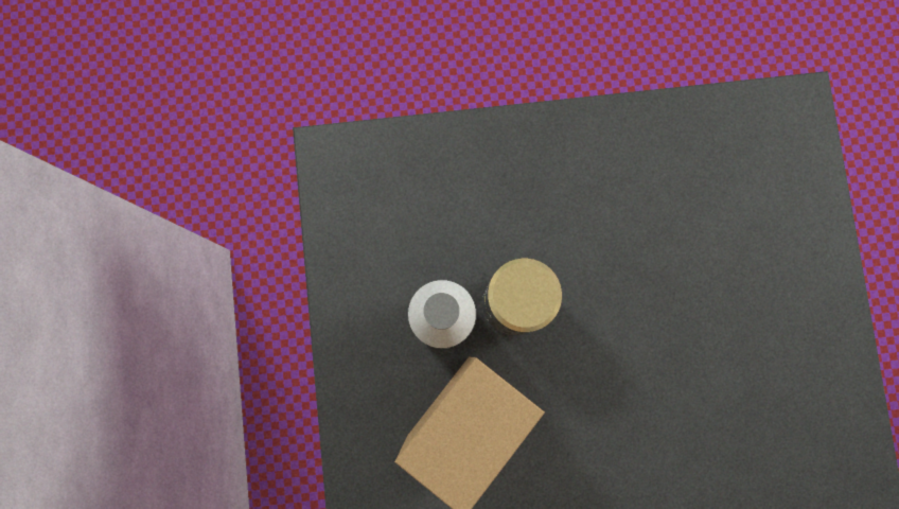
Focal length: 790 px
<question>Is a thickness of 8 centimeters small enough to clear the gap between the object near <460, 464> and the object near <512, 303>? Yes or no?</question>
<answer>no</answer>
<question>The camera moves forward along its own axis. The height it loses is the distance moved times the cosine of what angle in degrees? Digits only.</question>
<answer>7</answer>
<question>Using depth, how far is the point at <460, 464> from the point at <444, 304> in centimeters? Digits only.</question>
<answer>13</answer>
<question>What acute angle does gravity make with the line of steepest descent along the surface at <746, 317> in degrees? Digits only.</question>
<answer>90</answer>
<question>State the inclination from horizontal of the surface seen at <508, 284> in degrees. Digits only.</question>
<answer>0</answer>
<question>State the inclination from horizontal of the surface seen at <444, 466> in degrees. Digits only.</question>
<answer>0</answer>
